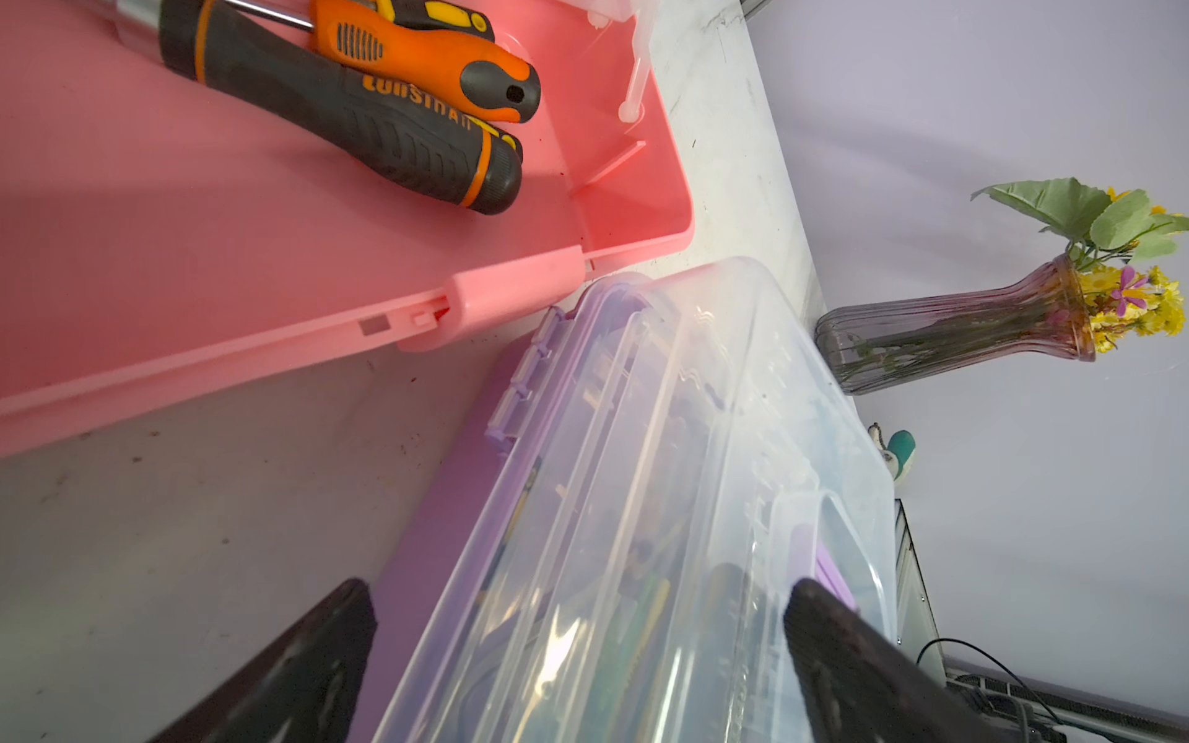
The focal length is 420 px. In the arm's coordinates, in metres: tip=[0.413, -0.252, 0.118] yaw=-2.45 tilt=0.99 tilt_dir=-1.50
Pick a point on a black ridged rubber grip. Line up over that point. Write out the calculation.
Black ridged rubber grip: pixel (398, 130)
Going straight down, the gripper lands at: (427, 558)
Error right in the image ≈ -0.039 m
Error up in the image ≈ 0.144 m
Image right, in the arm's axes = (cos(yaw), sin(yaw)) = (cos(-2.45), sin(-2.45)) = (-0.770, -0.638)
Image up, in the arm's axes = (-sin(yaw), cos(yaw)) = (0.638, -0.770)
Move = error right × image right + error up × image up = -0.039 × (-0.770, -0.638) + 0.144 × (0.638, -0.770) = (0.122, -0.086) m
Target = tip + move = (0.413, -0.252) + (0.122, -0.086) = (0.535, -0.338) m
Length of the move = √(0.122² + (-0.086)²) = 0.149 m
Lined up before the move (within 0.02 m)? 0.149 ≥ 0.02, so no
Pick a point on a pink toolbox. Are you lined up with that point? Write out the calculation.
Pink toolbox: pixel (212, 256)
Going straight down, the gripper lands at: (427, 558)
Error right in the image ≈ -0.082 m
Error up in the image ≈ 0.092 m
Image right, in the arm's axes = (cos(yaw), sin(yaw)) = (cos(-2.45), sin(-2.45)) = (-0.770, -0.638)
Image up, in the arm's axes = (-sin(yaw), cos(yaw)) = (0.638, -0.770)
Move = error right × image right + error up × image up = -0.082 × (-0.770, -0.638) + 0.092 × (0.638, -0.770) = (0.122, -0.019) m
Target = tip + move = (0.413, -0.252) + (0.122, -0.019) = (0.535, -0.271) m
Length of the move = √(0.122² + (-0.019)²) = 0.123 m
Lined up (within 0.02 m)? 0.123 ≥ 0.02, so no
